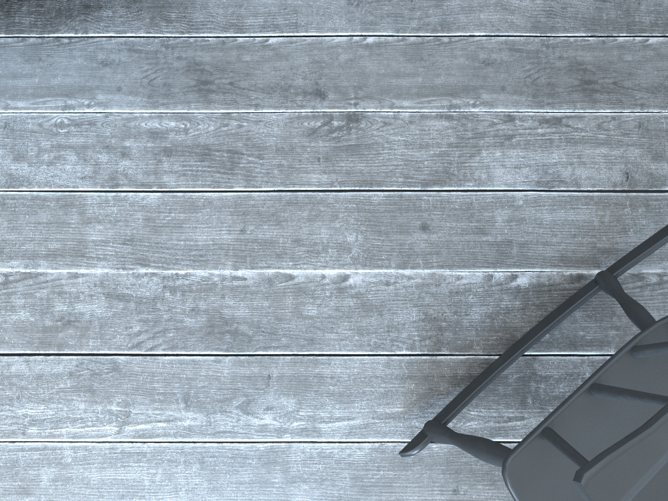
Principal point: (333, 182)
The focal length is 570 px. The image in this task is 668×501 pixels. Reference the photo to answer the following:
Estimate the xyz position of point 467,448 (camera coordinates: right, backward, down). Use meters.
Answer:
(0.23, -0.98, 0.46)

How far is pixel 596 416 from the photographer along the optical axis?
0.83 m

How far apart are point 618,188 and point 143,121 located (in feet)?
3.40

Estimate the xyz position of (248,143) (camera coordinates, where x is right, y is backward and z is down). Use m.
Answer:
(-0.19, -1.25, -0.08)

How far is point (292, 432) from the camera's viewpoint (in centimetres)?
118

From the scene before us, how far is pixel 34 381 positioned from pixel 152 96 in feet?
2.11

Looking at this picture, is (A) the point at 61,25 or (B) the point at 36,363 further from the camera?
(A) the point at 61,25

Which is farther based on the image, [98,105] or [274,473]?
[98,105]

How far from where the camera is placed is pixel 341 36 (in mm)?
1287

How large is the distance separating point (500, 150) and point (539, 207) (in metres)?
0.15

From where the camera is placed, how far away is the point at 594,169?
1241mm

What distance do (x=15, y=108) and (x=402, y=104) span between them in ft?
2.78

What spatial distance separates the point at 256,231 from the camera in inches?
48.3

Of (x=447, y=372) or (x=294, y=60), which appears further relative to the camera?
(x=294, y=60)

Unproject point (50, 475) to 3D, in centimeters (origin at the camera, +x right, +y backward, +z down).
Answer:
(-58, -117, 60)

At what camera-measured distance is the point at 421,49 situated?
1.27m

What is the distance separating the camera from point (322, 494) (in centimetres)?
116

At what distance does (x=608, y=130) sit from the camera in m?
1.25

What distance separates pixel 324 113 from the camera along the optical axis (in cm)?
126

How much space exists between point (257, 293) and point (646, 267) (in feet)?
2.71

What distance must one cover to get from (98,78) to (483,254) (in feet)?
3.02
